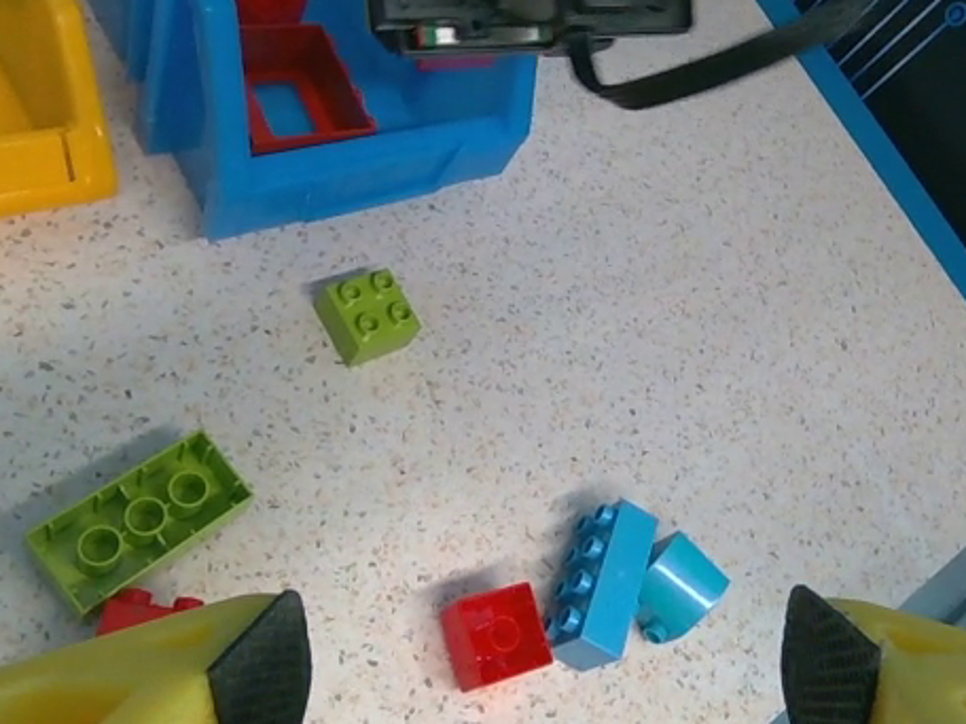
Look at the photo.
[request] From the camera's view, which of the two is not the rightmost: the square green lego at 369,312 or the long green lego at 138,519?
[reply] The long green lego
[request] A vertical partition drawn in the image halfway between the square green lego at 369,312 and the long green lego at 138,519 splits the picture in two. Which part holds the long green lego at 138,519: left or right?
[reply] Left
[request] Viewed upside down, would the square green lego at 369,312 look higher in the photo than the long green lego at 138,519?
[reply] No
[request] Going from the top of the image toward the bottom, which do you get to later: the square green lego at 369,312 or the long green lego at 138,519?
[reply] The long green lego
